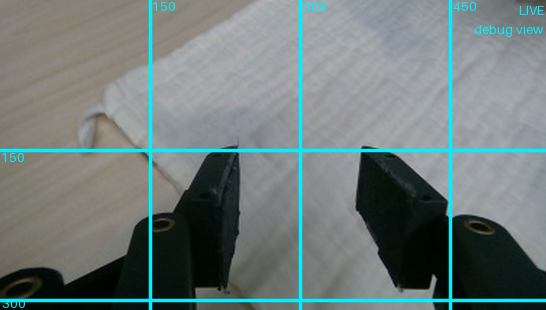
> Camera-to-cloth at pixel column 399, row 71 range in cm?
21.0 centimetres
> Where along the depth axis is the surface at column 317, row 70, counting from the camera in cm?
20.7 centimetres
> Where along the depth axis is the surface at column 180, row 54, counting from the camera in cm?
20.8 centimetres
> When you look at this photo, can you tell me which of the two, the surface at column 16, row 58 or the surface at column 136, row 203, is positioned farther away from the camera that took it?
the surface at column 16, row 58
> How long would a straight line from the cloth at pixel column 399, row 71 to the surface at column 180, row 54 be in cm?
14.7 centimetres
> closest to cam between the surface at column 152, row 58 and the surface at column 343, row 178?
the surface at column 343, row 178
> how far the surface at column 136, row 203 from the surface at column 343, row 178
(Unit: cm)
10.7 centimetres
